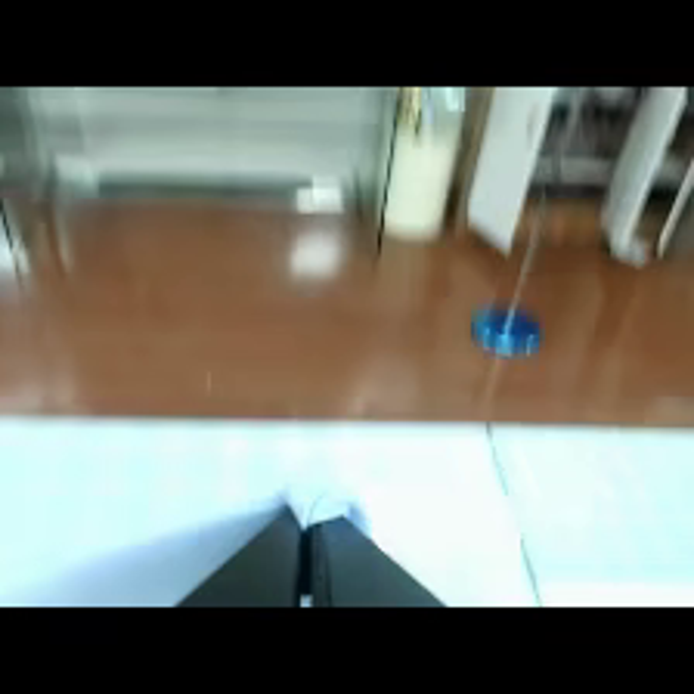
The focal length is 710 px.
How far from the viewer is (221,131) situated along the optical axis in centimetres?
110.6

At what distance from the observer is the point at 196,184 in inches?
45.58

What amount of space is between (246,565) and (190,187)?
1.089 metres

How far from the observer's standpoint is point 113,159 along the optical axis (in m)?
1.121

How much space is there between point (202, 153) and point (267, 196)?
12.8 centimetres

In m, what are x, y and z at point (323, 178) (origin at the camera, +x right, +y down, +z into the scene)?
(0.037, -0.344, 1.173)

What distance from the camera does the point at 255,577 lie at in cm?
14.3

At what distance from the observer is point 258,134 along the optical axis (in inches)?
43.89

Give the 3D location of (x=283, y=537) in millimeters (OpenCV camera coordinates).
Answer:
(-4, 36, 167)

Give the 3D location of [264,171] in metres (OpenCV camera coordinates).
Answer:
(-0.059, -0.349, 1.156)

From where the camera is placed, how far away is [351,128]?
1116 mm

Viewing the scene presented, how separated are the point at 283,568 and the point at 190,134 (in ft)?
3.477

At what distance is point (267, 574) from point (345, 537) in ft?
0.100

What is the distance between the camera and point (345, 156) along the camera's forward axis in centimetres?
114.9

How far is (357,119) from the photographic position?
1.107 meters

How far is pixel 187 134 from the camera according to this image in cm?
110.3
